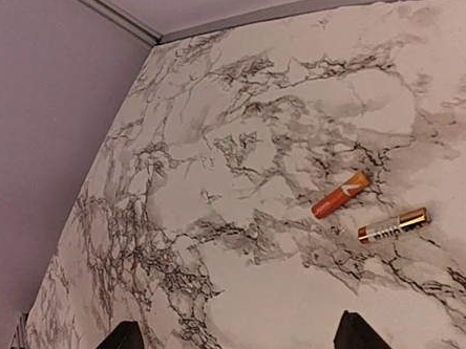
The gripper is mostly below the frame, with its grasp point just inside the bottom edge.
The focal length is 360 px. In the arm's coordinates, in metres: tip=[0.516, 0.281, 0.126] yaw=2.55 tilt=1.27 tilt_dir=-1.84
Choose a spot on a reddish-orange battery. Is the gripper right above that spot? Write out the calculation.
Reddish-orange battery: at (358, 182)
Spot straight below the gripper: (395, 348)
Error right in the picture ≈ 0.000 m
Error up in the picture ≈ 0.102 m
Picture right, in the arm's axes = (cos(yaw), sin(yaw)) = (cos(2.55), sin(2.55)) = (-0.830, 0.558)
Picture up, in the arm's axes = (-sin(yaw), cos(yaw)) = (-0.558, -0.830)
Move = error right × picture right + error up × picture up = 0.000 × (-0.830, 0.558) + 0.102 × (-0.558, -0.830) = (-0.057, -0.085) m
New position = tip + move = (0.516, 0.281) + (-0.057, -0.085) = (0.459, 0.196) m
Length of the move = √((-0.057)² + (-0.085)²) = 0.102 m
Lined up (within 0.02 m)? 0.102 ≥ 0.02, so no
